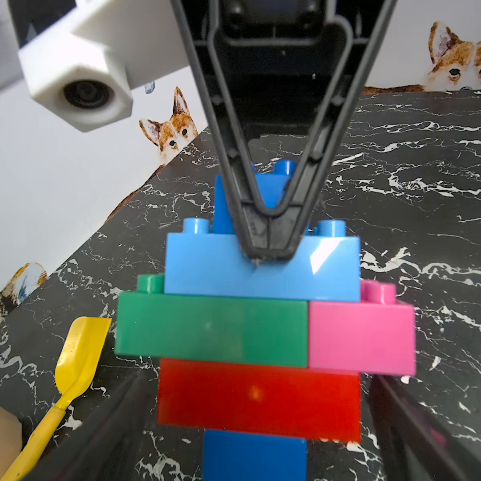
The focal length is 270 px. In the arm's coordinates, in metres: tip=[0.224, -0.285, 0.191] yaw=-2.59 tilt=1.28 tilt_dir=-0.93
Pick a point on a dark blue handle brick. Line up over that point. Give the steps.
Dark blue handle brick: pixel (255, 454)
Spot straight below the gripper: (261, 386)
Gap right in the image ~ -0.003 m
Gap up in the image ~ -0.017 m
Image right, in the arm's axes = (cos(yaw), sin(yaw)) = (cos(-2.59), sin(-2.59)) = (-0.852, -0.524)
Image up, in the arm's axes = (-sin(yaw), cos(yaw)) = (0.524, -0.852)
Move = gap right * image right + gap up * image up = -0.003 * (-0.852, -0.524) + (-0.017) * (0.524, -0.852) = (-0.006, 0.016) m
Goal = tip + move = (0.224, -0.285) + (-0.006, 0.016) = (0.218, -0.269) m
Distance to move = sqrt((-0.006)**2 + 0.016**2) = 0.017 m
Lined up already (within 0.02 m)? 0.017 < 0.02, so yes
